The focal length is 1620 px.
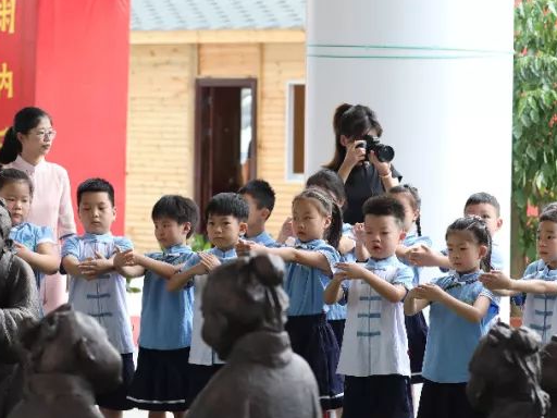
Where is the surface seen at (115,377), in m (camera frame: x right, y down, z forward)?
(-0.31, 0.32, 3.12)

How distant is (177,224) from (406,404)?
121cm

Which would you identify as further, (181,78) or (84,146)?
(181,78)

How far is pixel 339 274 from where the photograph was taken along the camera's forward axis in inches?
244

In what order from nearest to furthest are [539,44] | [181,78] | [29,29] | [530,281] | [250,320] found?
1. [250,320]
2. [530,281]
3. [539,44]
4. [29,29]
5. [181,78]

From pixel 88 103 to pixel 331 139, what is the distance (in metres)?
5.51

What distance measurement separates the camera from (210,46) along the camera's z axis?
16.2 metres

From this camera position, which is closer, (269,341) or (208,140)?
(269,341)

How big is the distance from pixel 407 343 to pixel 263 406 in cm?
369

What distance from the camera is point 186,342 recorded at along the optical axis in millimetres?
6908

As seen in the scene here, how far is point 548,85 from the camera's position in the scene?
10912mm

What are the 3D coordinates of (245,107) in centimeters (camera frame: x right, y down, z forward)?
(-34, -104, 1660)

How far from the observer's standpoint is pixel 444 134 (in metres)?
8.18

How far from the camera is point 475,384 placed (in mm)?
3315

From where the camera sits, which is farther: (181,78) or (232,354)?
(181,78)

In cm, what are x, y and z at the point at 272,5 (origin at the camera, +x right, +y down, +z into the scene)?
(-6, -195, 1557)

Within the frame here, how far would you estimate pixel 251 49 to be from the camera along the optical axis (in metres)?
16.0

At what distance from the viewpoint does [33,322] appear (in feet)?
10.3

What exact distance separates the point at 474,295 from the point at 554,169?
5018mm

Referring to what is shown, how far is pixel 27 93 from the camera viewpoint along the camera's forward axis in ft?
43.3

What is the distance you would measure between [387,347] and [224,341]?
325 centimetres

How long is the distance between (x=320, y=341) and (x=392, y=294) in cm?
71

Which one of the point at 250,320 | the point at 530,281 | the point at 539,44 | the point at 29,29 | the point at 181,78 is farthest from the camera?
the point at 181,78
